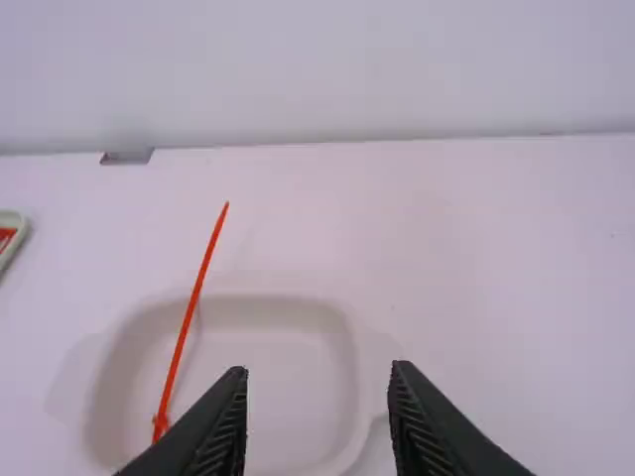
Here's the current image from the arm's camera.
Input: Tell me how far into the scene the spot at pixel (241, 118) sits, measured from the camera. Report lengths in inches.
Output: 20.1
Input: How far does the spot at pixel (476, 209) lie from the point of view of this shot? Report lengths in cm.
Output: 43.0
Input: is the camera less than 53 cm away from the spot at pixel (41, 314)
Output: Yes.
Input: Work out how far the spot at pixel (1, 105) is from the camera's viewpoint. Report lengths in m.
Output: 0.490
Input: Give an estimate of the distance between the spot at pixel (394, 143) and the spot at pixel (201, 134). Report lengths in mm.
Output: 260
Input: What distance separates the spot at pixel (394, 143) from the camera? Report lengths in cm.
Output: 52.0
